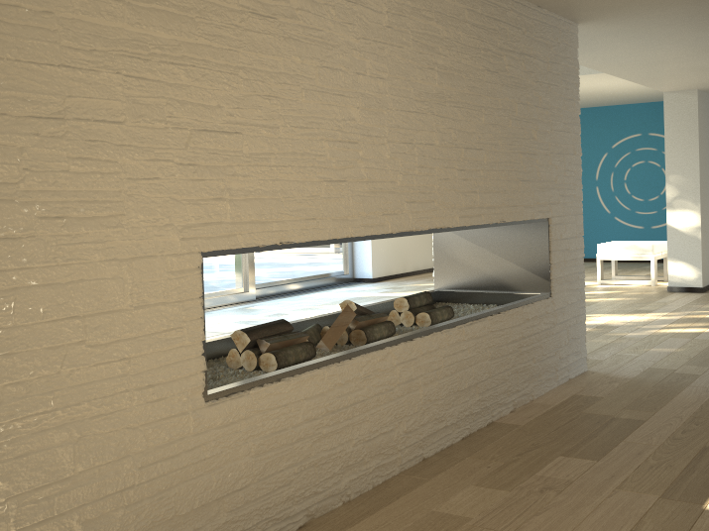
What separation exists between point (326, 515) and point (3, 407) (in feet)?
4.20

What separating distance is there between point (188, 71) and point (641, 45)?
163 inches

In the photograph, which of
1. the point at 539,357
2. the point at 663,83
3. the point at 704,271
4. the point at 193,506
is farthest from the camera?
the point at 704,271

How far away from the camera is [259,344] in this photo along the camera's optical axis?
3126 millimetres

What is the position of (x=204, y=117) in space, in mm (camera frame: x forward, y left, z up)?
(2373, 407, 403)

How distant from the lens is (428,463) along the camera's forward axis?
339 centimetres

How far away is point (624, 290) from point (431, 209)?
5929 mm

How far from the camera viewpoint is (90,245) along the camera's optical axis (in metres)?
2.06

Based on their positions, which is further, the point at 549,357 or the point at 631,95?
the point at 631,95

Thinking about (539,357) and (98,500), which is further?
(539,357)

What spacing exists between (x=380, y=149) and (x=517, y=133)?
4.11 feet

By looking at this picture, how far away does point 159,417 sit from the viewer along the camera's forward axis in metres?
2.26

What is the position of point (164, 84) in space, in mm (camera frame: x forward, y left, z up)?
(2250, 491, 467)

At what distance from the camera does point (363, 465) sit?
10.1 ft

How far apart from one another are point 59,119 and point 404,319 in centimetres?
231

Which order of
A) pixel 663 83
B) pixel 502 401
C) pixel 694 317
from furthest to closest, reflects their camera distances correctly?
1. pixel 663 83
2. pixel 694 317
3. pixel 502 401

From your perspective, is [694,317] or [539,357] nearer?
[539,357]

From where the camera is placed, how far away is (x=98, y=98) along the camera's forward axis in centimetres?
207

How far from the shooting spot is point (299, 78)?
273 cm

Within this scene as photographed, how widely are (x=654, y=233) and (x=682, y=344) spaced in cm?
663

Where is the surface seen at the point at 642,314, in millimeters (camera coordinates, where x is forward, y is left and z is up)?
(7135, -2328, -395)

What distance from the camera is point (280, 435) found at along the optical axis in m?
2.67

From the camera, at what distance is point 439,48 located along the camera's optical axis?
3.50m
